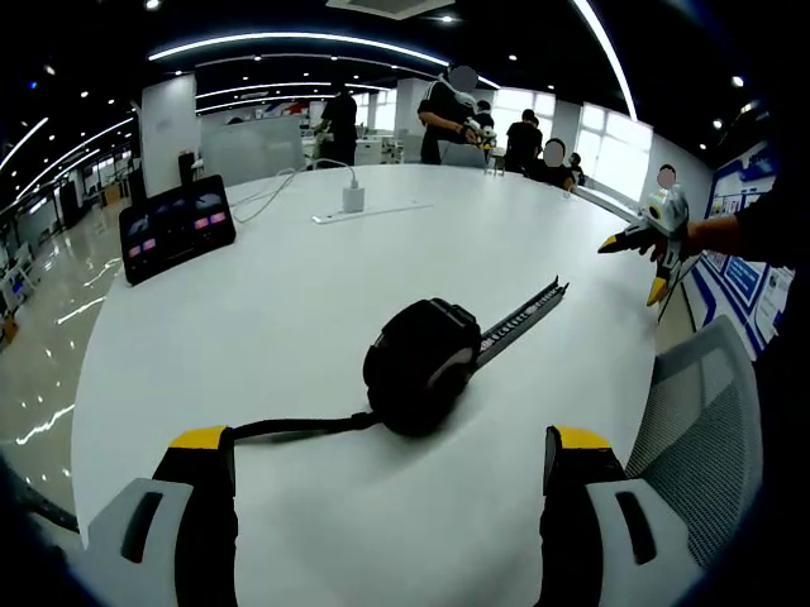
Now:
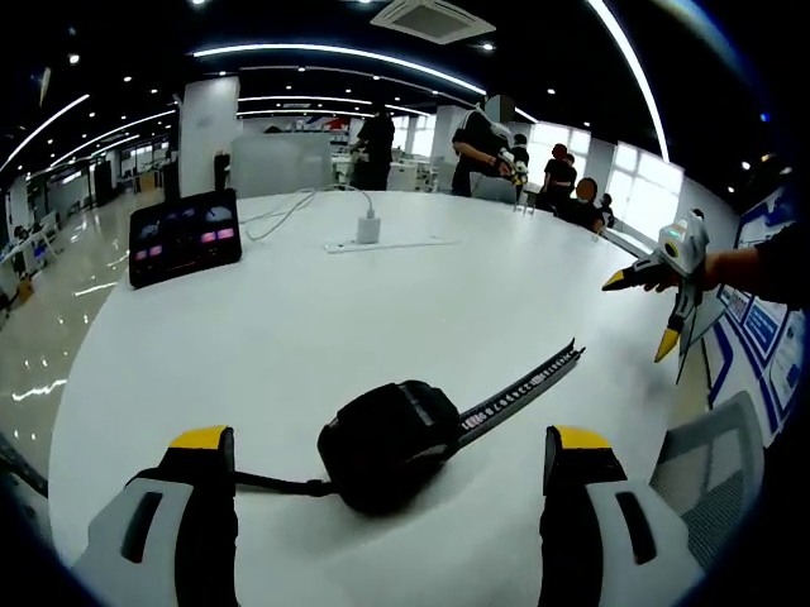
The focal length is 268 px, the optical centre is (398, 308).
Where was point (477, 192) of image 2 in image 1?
[446, 160]
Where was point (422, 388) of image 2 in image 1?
[445, 303]
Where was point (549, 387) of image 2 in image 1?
[542, 317]
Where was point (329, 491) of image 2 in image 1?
[373, 421]
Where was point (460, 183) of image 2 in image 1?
[429, 152]
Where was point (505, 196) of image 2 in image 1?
[474, 161]
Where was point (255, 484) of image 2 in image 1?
[299, 429]
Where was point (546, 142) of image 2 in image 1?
[509, 106]
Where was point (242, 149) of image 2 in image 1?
[210, 143]
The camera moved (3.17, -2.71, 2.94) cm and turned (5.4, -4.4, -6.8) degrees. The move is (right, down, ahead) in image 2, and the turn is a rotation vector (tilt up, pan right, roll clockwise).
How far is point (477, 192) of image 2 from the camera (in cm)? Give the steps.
Match in image 1: (446, 160)
Lens distortion: too large to triangulate
Depth by eye: about 142.3 cm
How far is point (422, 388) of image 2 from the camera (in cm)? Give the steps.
Match in image 1: (445, 303)
Lens distortion: small
With the camera's turn undone = (445, 303) rotated by (-5.4, 4.4, 6.8) degrees = (465, 335)
Parallax in y = 335 - 388 = -53 px
Pixels from centre = 335 - 308 = 27 px
Depth = (focal length * move down - pixels from centre * move ahead) / parallax = (268 * (-2.71) - 27 * 2.94) / (-53) = (-726.28 - 79.38) / (-53) = -805.66 / (-53) = 15.2 cm
